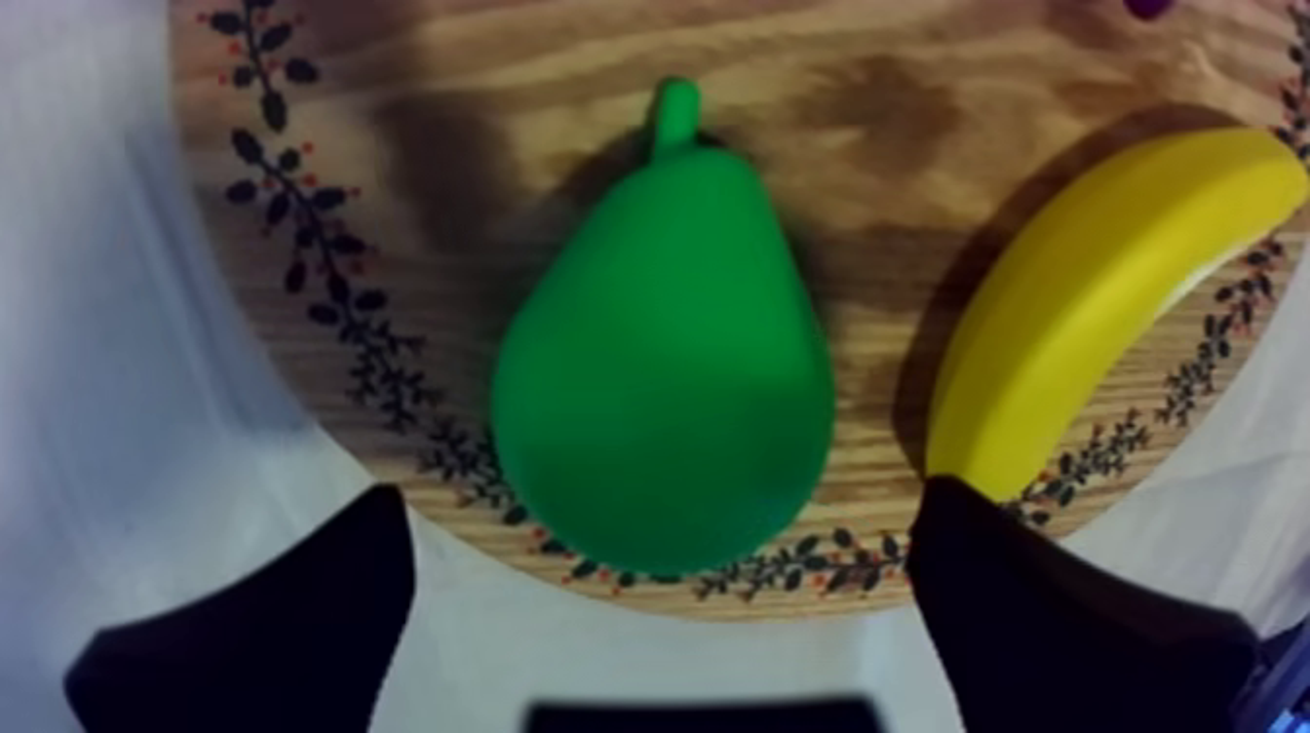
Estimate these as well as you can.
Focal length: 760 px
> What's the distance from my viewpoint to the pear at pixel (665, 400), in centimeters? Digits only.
13.9
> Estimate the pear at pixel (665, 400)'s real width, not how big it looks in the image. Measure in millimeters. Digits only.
65
